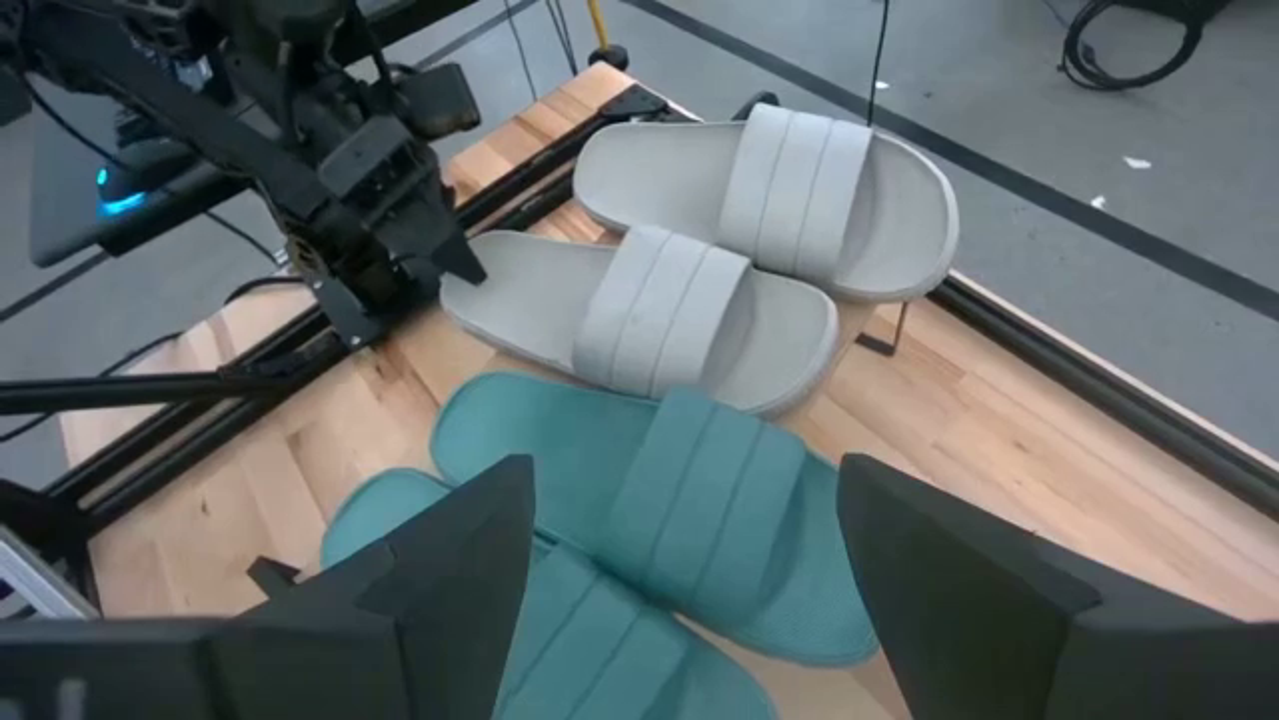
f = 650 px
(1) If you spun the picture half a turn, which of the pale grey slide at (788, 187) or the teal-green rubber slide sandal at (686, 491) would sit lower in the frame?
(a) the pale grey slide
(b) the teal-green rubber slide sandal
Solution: a
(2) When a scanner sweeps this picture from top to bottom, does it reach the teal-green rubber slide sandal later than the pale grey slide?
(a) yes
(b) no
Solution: a
